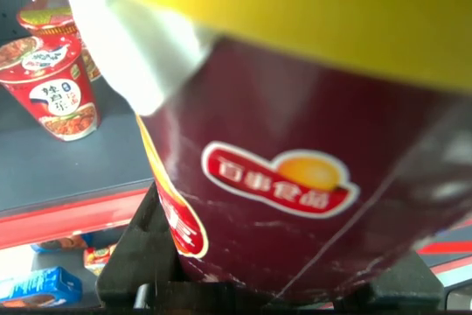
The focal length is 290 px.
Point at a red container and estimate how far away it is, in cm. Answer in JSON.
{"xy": [36, 65], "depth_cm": 29.8}
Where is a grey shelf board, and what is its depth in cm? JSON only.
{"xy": [28, 173], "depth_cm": 33.8}
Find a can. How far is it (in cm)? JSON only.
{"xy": [45, 17], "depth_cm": 36.4}
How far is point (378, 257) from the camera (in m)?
0.05
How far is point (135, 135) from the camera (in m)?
0.38
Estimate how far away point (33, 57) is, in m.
0.31
